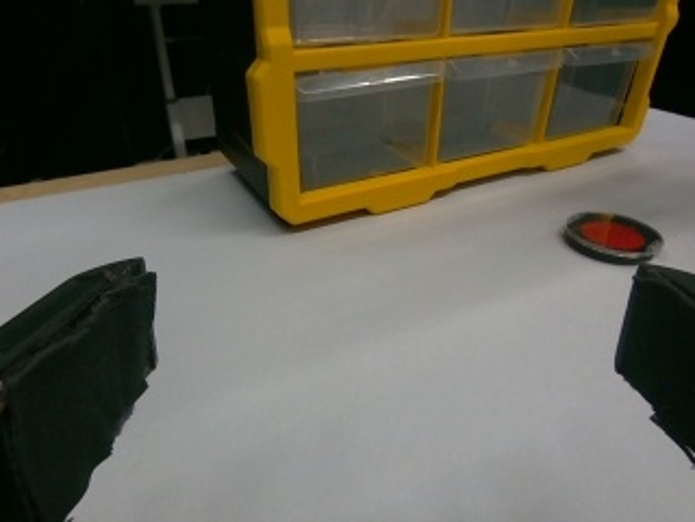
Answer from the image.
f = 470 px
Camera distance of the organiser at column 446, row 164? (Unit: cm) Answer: 38.8
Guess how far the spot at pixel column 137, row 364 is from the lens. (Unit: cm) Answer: 8.2
